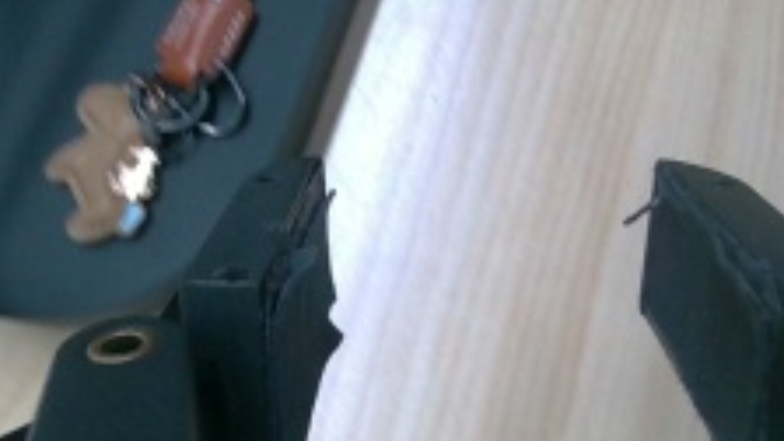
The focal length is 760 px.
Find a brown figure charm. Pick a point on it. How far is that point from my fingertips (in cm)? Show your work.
Where the fingertips would meet: at (474, 198), depth ≈ 10.8 cm
Brown figure charm: at (99, 162), depth ≈ 26.8 cm
Ahead = object depth - fingertip depth = 26.8 - 10.8 = 16.0 cm
Right of the fingertips ≈ -12.6 cm
Down from the fingertips ≈ -2.0 cm
Straight-line distance = sqrt(ahead^2 + right^2 + down^2) = sqrt(16.0^2 + (-12.6)^2 + (-2.0)^2) = 20.5 cm
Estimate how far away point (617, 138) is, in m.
0.268
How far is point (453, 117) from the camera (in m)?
0.271
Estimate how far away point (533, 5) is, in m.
0.280
